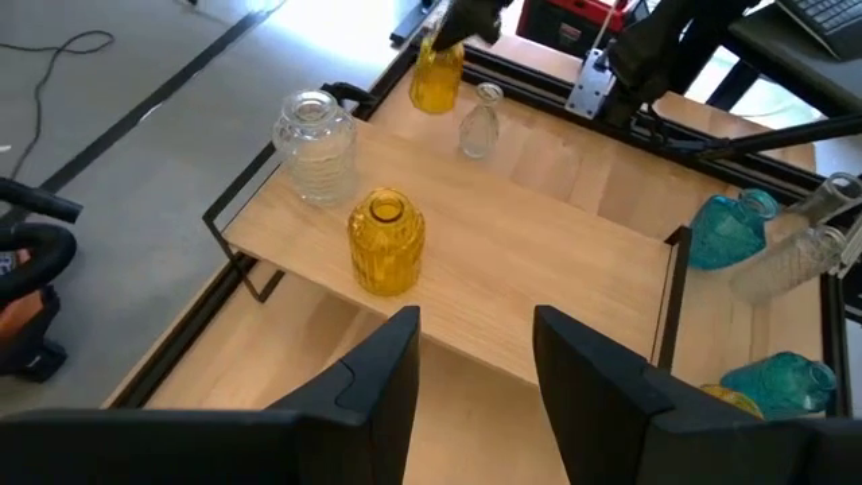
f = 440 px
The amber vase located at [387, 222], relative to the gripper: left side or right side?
left

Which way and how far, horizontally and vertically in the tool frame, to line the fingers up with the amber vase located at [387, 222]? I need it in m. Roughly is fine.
left 0.05m / down 0.04m

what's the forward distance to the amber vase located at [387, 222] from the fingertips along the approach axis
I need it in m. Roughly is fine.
0.21m

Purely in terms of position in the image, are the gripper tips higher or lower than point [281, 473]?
higher

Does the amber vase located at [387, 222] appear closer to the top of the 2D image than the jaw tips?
yes

